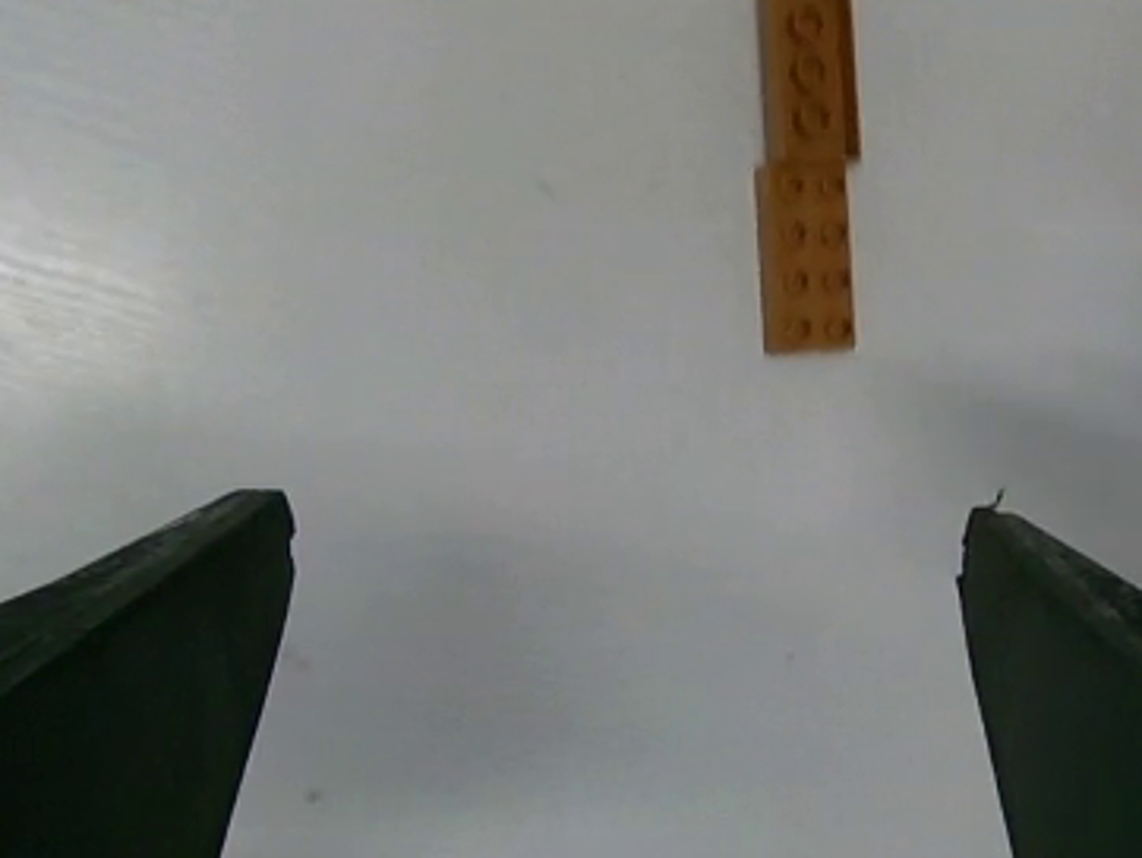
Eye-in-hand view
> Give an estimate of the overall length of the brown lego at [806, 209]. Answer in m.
approximately 0.063 meters
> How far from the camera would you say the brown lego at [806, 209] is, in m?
approximately 0.417 meters
